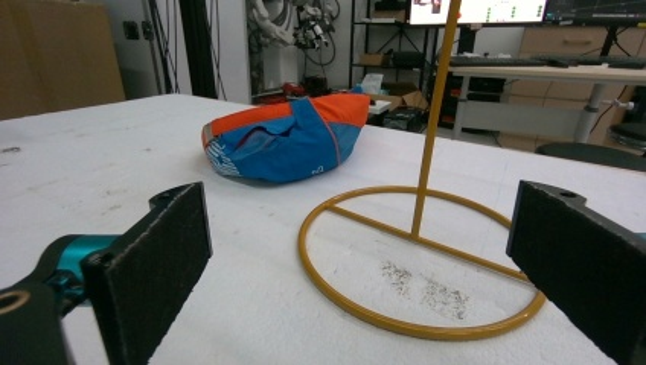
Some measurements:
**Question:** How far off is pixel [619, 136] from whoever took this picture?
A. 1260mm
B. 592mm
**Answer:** A

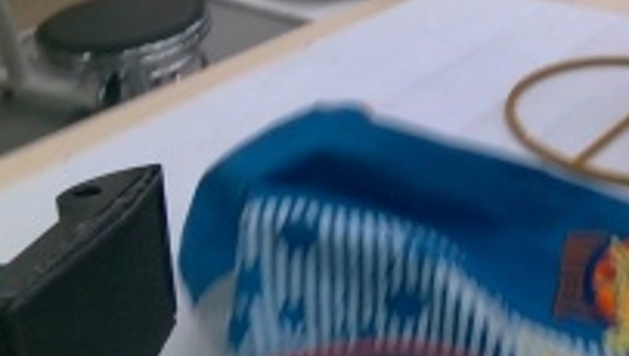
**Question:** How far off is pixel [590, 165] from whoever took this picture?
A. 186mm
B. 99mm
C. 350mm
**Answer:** C

